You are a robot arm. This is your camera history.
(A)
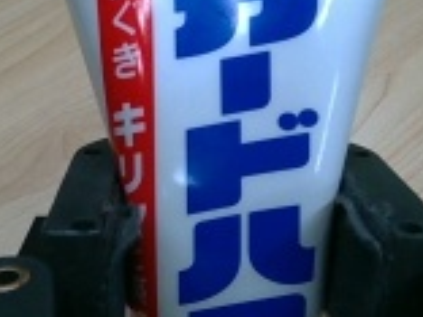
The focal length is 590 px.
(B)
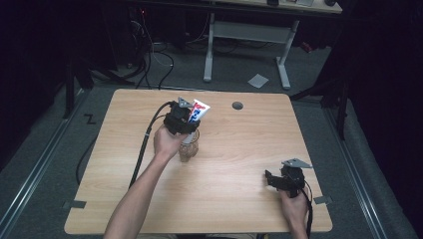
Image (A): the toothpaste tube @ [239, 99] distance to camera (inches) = 3.1
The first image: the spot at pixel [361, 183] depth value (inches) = 3.6
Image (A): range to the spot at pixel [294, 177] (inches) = 3.3
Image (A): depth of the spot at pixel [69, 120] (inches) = 10.4
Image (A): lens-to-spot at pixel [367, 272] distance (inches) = 3.1
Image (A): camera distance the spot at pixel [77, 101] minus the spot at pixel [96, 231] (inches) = 7.7
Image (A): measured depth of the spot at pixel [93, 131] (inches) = 10.3
